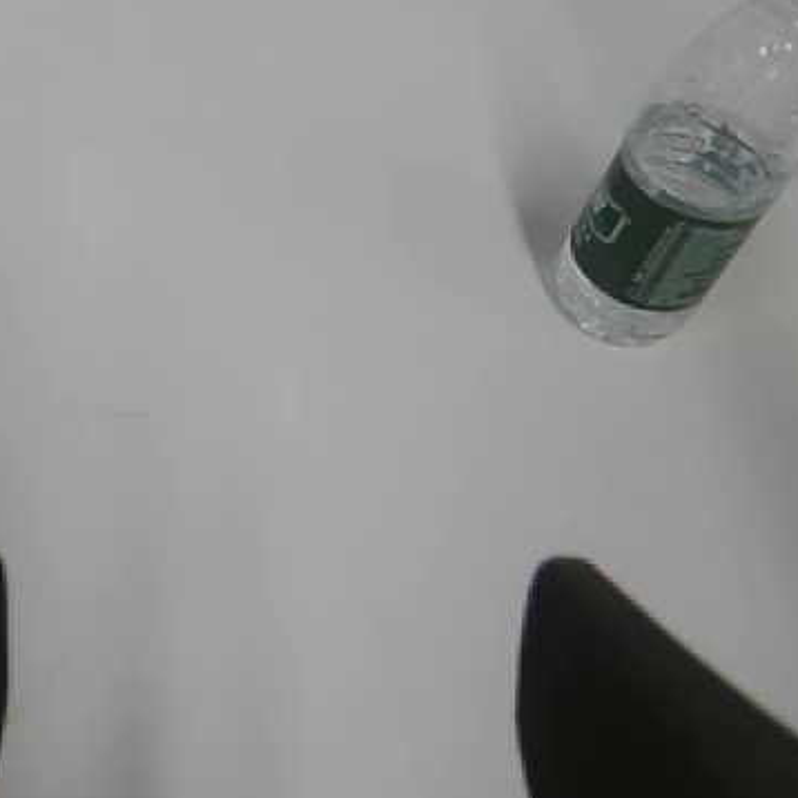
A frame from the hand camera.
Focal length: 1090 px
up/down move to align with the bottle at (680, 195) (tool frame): down by 2.3 centimetres
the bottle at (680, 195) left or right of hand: right
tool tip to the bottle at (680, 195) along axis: 26.0 centimetres
